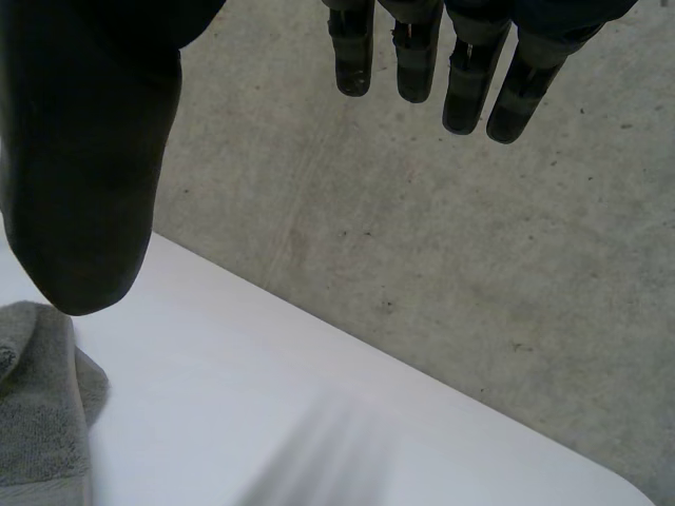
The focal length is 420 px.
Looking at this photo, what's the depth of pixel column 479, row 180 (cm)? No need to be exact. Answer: 61
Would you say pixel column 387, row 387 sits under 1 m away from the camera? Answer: Yes
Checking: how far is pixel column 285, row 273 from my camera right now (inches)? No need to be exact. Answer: 29
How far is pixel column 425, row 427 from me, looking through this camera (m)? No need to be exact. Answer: 0.56
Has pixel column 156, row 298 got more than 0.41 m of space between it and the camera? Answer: Yes
